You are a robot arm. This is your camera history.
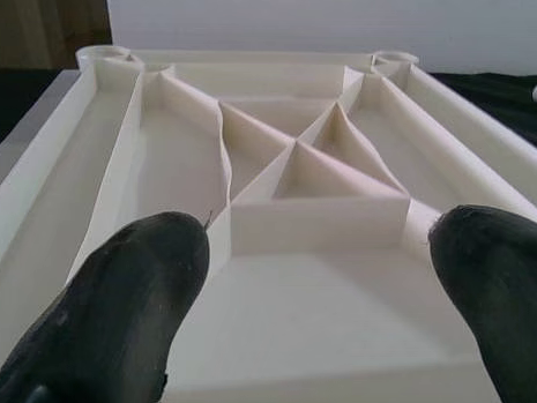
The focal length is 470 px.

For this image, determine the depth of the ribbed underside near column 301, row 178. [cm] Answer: approximately 29.3 centimeters
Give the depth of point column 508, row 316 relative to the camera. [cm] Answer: approximately 7.1 centimeters
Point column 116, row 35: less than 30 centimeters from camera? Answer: no
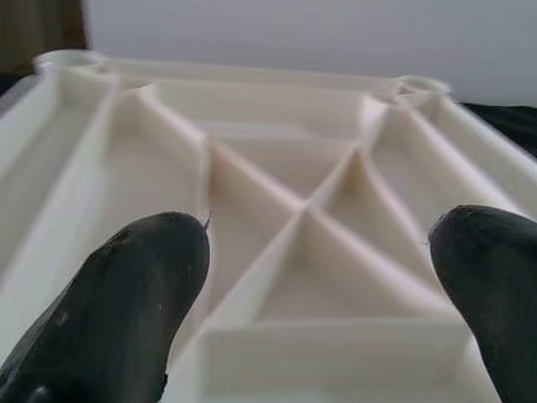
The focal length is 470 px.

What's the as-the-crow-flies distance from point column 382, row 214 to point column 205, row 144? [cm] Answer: approximately 11.8 centimeters
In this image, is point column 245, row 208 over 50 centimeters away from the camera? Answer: no
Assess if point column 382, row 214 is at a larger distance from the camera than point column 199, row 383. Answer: yes
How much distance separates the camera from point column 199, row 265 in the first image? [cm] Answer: approximately 9.5 centimeters
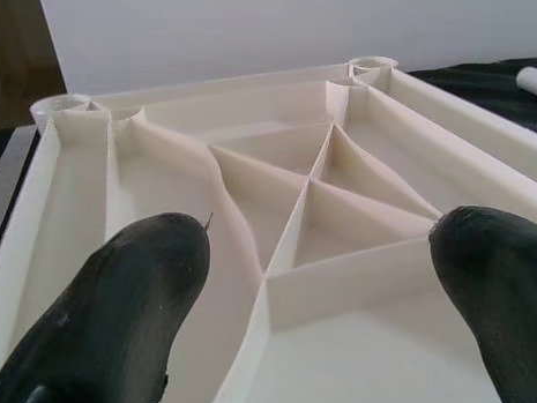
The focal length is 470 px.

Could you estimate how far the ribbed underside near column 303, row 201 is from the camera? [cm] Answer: approximately 27.3 centimeters
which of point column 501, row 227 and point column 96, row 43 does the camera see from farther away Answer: point column 96, row 43
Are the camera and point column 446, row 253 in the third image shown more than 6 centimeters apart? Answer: yes
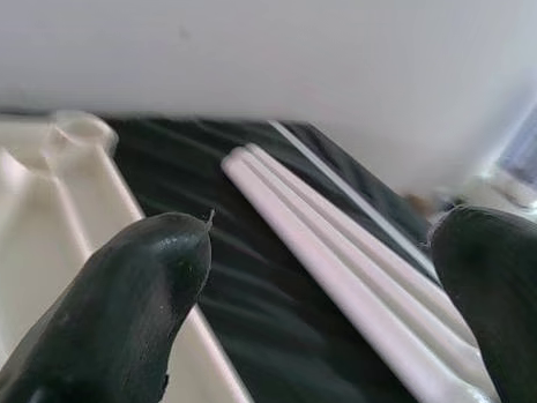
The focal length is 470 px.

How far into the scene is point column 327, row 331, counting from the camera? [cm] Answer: approximately 43.1 centimeters
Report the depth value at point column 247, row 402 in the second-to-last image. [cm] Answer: approximately 17.1 centimeters
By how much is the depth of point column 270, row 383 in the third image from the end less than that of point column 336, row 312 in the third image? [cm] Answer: 4.4 centimeters
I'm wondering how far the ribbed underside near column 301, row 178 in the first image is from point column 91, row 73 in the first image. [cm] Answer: approximately 25.0 centimeters
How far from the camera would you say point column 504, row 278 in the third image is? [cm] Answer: approximately 7.4 centimeters
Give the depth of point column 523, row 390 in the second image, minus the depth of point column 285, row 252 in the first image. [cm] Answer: -17.7 centimeters
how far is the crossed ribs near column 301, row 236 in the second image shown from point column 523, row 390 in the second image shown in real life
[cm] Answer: approximately 17.8 centimeters
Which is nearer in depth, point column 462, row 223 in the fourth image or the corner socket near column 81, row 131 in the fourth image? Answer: point column 462, row 223 in the fourth image
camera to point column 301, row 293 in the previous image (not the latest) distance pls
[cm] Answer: approximately 21.8 centimeters
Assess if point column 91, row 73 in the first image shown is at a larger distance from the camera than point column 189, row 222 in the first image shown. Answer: yes
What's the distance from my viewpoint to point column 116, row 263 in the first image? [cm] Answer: approximately 7.1 centimeters
